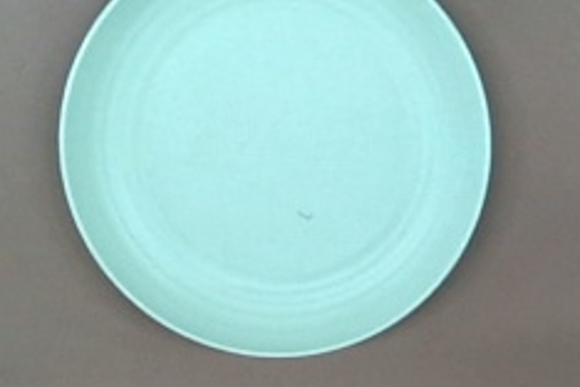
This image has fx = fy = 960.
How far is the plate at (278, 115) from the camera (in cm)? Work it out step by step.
True span ~ 22.7 cm
Edges: (60, 142), (489, 142)
Span in pixels = 489 - 60 = 429 px
Distance = focal length * true span / span in pixels = 960 * 22.7 / 429 = 50.8 cm
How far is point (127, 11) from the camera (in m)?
0.498
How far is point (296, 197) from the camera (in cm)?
52.8
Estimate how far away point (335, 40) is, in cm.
51.2
